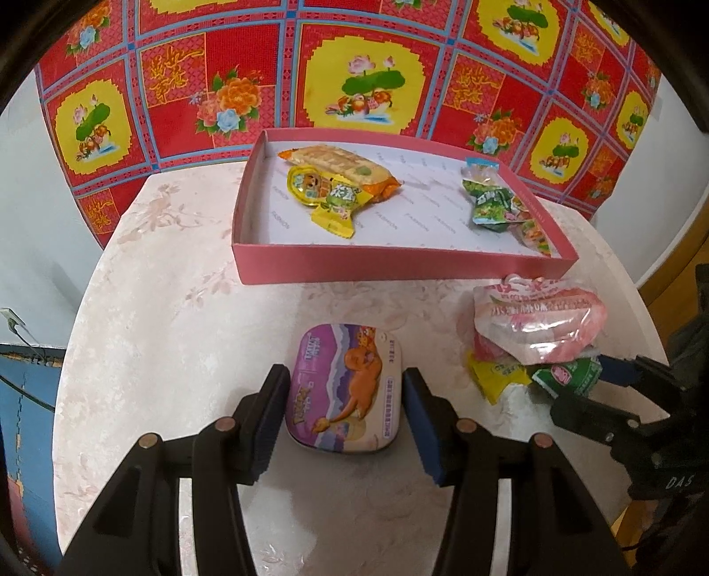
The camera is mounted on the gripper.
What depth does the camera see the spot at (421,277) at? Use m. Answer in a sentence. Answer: I'd say 0.169 meters.
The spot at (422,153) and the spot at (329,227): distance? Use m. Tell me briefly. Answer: About 0.171 meters, straight-line.
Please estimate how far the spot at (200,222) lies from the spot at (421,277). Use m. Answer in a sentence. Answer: The distance is about 0.167 meters.
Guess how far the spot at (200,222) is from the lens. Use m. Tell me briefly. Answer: Looks like 0.181 meters.
